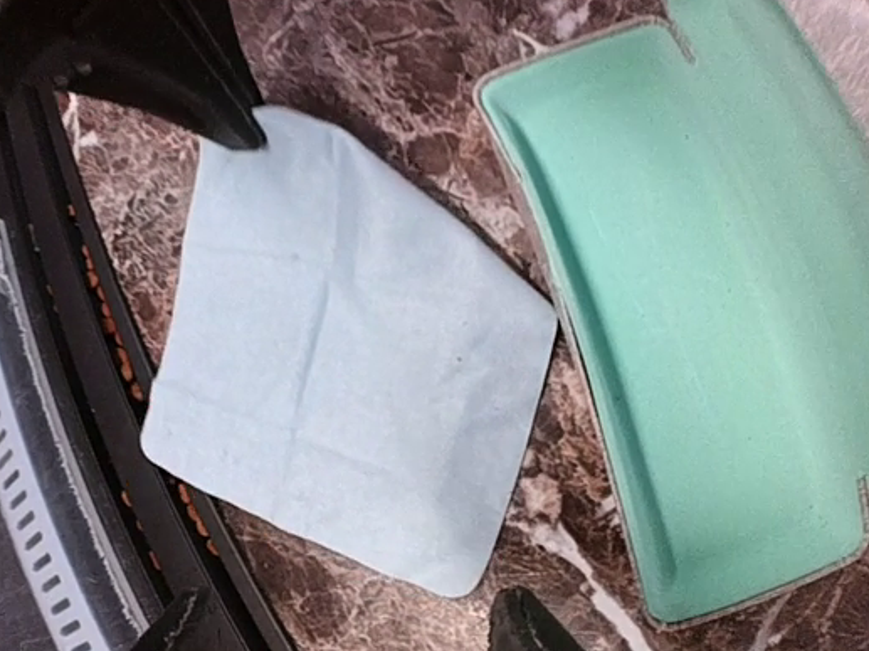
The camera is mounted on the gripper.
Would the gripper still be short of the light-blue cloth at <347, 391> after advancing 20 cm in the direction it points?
no
